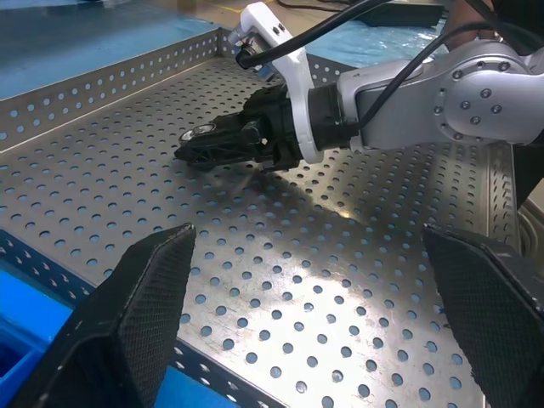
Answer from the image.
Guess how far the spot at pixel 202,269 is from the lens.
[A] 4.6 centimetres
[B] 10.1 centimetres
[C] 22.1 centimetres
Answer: [C]
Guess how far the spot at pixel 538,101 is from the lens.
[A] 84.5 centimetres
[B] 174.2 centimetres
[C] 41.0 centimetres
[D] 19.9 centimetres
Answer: [D]
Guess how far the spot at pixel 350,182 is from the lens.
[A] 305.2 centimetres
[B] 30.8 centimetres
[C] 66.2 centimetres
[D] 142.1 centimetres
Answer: [B]
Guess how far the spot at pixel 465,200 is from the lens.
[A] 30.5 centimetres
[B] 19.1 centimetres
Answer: [A]
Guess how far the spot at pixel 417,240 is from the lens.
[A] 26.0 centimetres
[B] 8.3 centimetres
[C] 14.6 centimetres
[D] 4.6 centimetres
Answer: [A]
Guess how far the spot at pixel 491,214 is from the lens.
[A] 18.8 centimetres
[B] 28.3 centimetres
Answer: [B]
